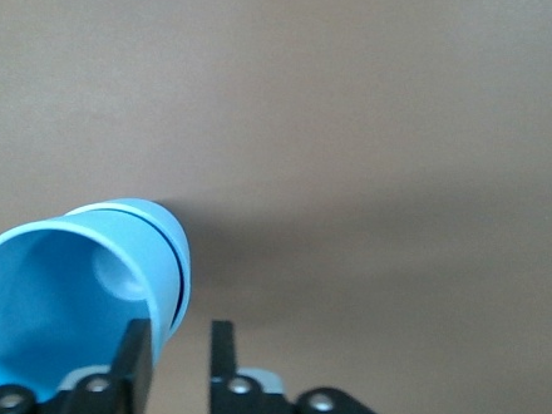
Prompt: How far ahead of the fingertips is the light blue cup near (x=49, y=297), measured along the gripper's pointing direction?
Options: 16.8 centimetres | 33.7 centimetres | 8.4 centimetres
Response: 8.4 centimetres

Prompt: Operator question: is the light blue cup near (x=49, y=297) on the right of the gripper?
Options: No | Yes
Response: No

